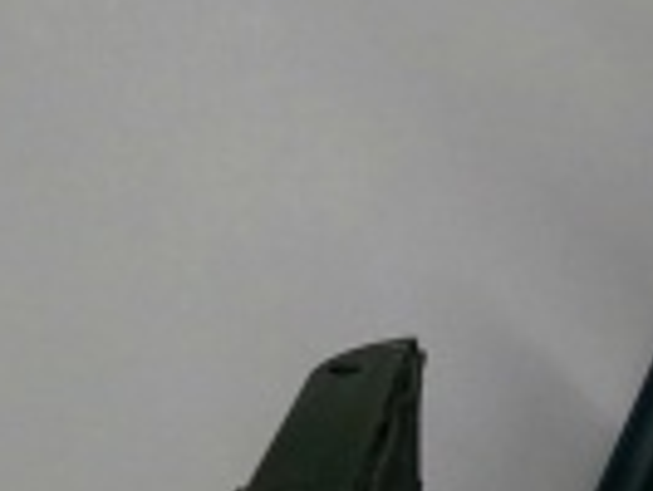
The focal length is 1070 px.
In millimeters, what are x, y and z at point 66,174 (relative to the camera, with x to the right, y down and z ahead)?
(-40, -11, 182)

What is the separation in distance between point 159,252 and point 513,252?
0.055 meters

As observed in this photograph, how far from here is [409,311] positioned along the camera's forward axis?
150 millimetres

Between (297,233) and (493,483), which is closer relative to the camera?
(493,483)

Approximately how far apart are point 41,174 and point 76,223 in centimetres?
1.2

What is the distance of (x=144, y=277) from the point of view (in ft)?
0.550

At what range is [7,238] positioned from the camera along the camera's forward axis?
0.590 ft

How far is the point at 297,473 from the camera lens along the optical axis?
7.8 centimetres

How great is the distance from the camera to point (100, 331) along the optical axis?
16.6 centimetres

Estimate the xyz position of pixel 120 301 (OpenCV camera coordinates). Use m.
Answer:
(-0.030, 0.009, 0.167)

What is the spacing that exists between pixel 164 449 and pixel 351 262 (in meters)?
0.037

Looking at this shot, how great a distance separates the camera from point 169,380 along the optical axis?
6.23 inches

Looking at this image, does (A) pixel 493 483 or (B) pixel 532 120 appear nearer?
(A) pixel 493 483

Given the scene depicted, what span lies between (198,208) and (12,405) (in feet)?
0.130

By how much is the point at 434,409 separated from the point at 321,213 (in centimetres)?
3.6

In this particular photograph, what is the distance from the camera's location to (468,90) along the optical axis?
0.537 feet

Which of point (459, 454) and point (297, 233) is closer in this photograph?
point (459, 454)

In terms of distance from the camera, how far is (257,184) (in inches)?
6.63

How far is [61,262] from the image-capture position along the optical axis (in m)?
0.174

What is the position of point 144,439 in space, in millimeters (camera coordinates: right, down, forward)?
(-25, 28, 155)
